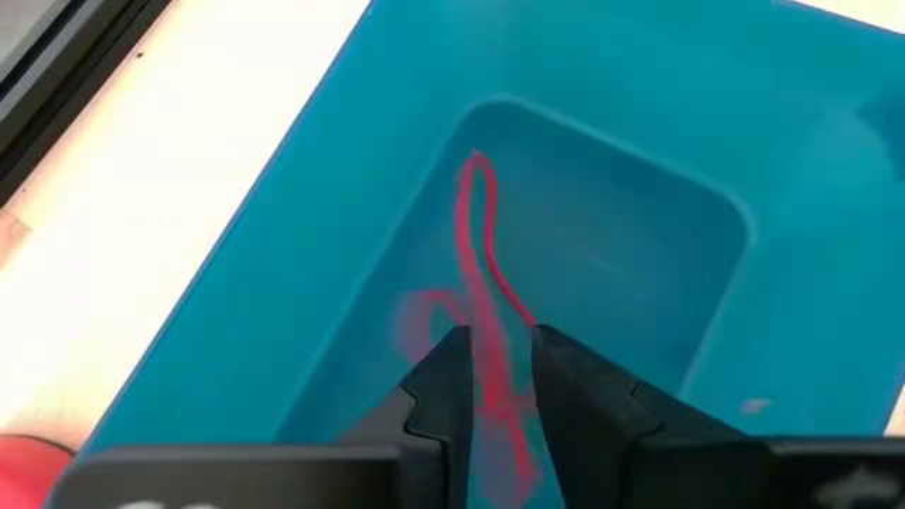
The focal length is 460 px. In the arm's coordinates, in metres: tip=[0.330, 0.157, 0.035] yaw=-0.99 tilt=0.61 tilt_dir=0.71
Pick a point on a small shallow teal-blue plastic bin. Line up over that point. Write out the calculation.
Small shallow teal-blue plastic bin: pixel (686, 125)
Where the gripper would land: (499, 349)
Error right in the image ≈ 0.057 m
Error up in the image ≈ 0.063 m
Image right, in the arm's axes = (cos(yaw), sin(yaw)) = (cos(-0.99), sin(-0.99)) = (0.549, -0.836)
Image up, in the arm's axes = (-sin(yaw), cos(yaw)) = (0.836, 0.549)
Move = error right * image right + error up * image up = 0.057 * (0.549, -0.836) + 0.063 * (0.836, 0.549) = (0.084, -0.013) m
Goal = tip + move = (0.330, 0.157) + (0.084, -0.013) = (0.414, 0.144) m
Distance to move = sqrt(0.084^2 + (-0.013)^2) = 0.085 m
Lined up before moving (within 0.02 m)? 0.085 >= 0.02, so no
